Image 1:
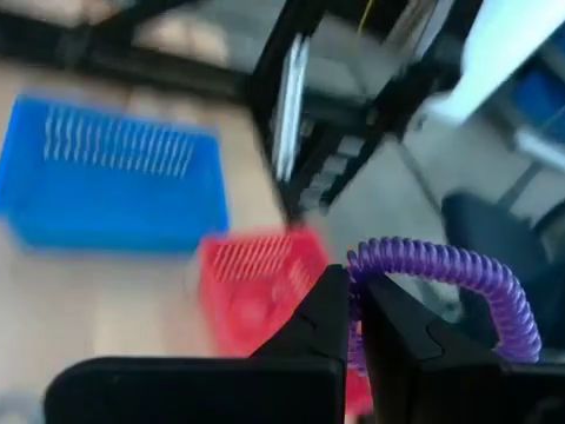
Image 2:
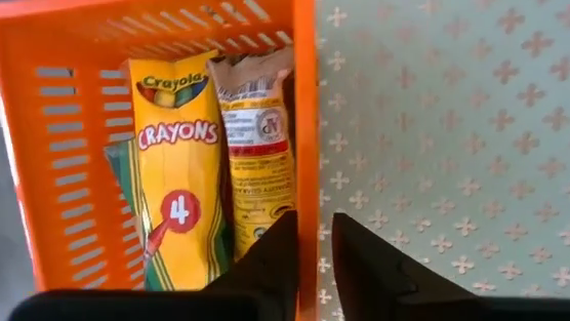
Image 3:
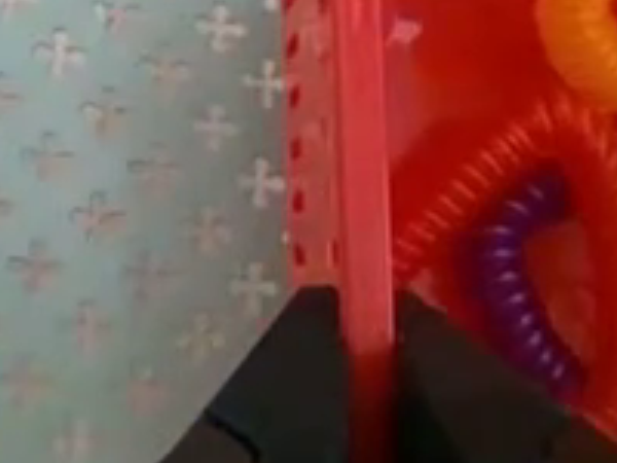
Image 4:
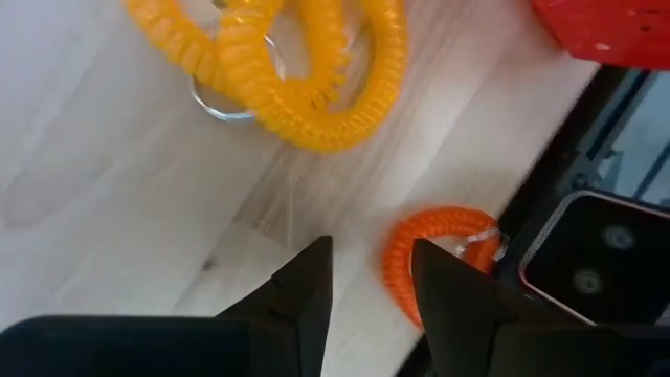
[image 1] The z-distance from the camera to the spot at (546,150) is 114 centimetres.
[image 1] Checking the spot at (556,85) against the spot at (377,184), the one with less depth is the spot at (377,184).
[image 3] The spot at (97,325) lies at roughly 29 centimetres from the camera.
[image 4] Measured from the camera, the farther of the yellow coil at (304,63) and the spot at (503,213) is the spot at (503,213).
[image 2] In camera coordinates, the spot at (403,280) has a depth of 6 centimetres.
